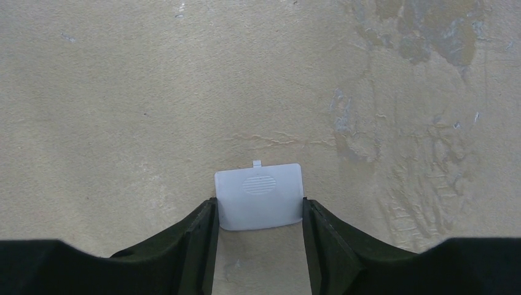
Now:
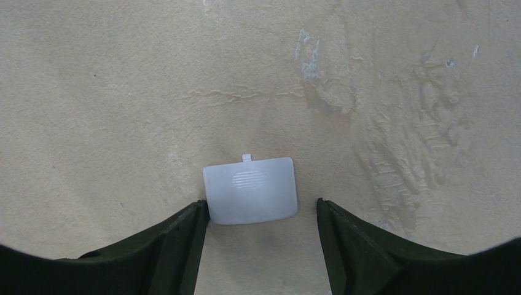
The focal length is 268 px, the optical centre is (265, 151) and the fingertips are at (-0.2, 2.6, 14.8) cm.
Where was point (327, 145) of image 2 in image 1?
[352, 190]
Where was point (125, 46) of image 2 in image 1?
[177, 90]
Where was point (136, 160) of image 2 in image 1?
[173, 195]
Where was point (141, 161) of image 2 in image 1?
[177, 197]
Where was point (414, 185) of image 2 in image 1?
[426, 229]
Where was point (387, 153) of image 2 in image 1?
[403, 200]
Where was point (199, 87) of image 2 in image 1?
[241, 131]
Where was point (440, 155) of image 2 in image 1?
[448, 203]
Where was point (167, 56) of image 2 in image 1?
[215, 102]
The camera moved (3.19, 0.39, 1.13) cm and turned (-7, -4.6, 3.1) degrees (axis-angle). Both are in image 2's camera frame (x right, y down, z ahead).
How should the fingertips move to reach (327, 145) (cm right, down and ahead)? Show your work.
Match in image 1: (352, 190)
Lens distortion: small
Without the rotation = (352, 190) rotated by (7, 4.6, -3.1) degrees = (377, 152)
Parallax in x = 377 − 327 = 50 px
Pixels from centre = 377 − 265 = 112 px
Depth = (focal length × move right − pixels from centre × move ahead) / parallax = (268 × 3.19 − 112 × 1.13) / 50 = (854.92 − 126.56) / 50 = 728.36 / 50 = 14.6 cm
Right of the camera = (x − centre x) × depth / focal length = (327 − 265) × 14.6 / 268 = 3.4 cm
Down from the camera = (y − centre y) × depth / focal length = (145 − 151) × 14.6 / 268 = -0.3 cm
From the fingertips = (right, down, depth) − fingertips = (3.4, -0.3, 14.6) − (-0.2, 2.6, 14.8) = (3.6, -2.9, -0.2) cm
If I closed now, would that point be between the fingertips? no
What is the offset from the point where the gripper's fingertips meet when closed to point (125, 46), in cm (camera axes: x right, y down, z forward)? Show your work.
Match in image 1: (177, 90)
Lens distortion: small
Without the rotation = (177, 90) rotated by (7, 4.6, -3.1) degrees = (194, 61)
Parallax in x = 194 − 125 = 69 px
Pixels from centre = 194 − 265 = -71 px
Depth = (focal length × move right − pixels from centre × move ahead) / parallax = (268 × 3.19 − (-71) × 1.13) / 69 = (854.92 − (-80.23)) / 69 = 935.15 / 69 = 13.6 cm
Right of the camera = (x − centre x) × depth / focal length = (125 − 265) × 13.6 / 268 = -7.1 cm
Down from the camera = (y − centre y) × depth / focal length = (46 − 151) × 13.6 / 268 = -5.3 cm
From the fingertips = (right, down, depth) − fingertips = (-7.1, -5.3, 13.6) − (-0.2, 2.6, 14.8) = (-6.9, -7.9, -1.2) cm
If I closed now, would that point be between the fingertips? no
